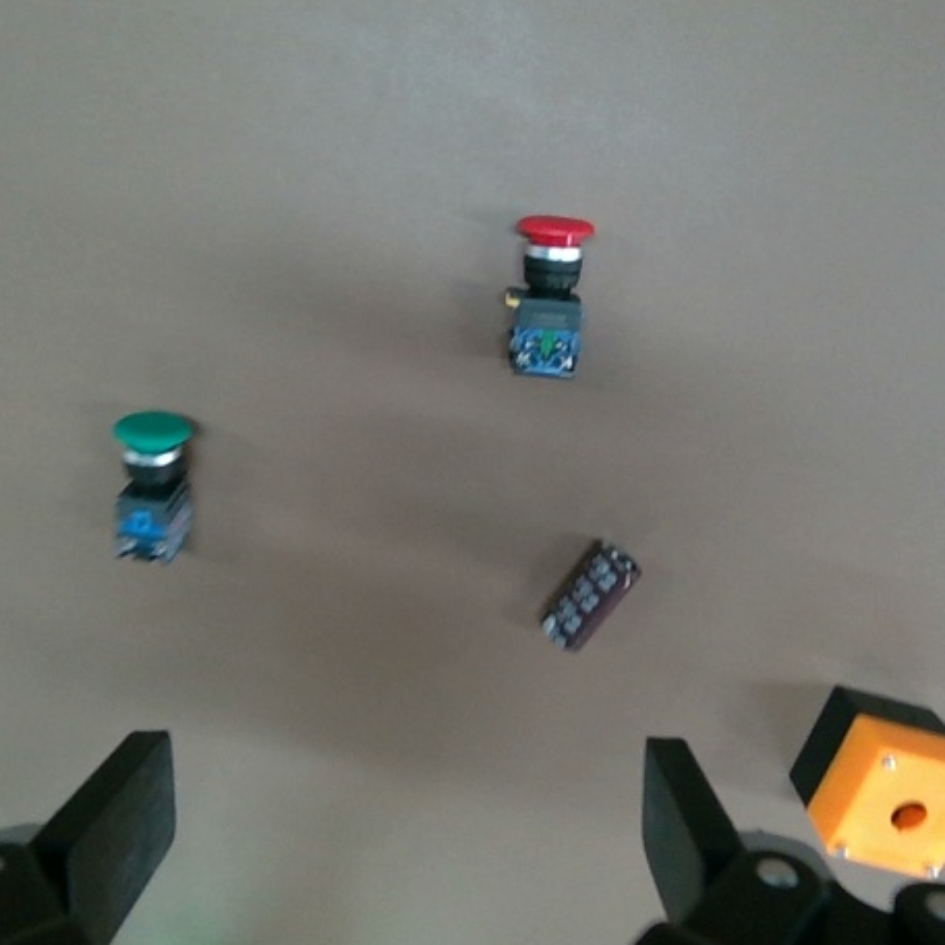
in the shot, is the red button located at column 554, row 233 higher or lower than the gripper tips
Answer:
Higher.
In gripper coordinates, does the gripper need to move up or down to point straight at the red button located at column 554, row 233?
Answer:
Up.
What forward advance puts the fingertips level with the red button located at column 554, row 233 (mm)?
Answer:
Approx. 244 millimeters.
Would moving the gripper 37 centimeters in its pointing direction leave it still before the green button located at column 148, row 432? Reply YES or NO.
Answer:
NO.
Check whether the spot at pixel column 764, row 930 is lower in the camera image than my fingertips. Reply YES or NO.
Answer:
YES.
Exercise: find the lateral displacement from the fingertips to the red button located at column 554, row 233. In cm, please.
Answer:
Right by 5.4 centimeters.
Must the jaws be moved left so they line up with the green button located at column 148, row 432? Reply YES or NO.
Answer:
YES.
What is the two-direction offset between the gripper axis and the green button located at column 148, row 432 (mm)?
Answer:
Left by 156 millimeters; up by 47 millimeters.
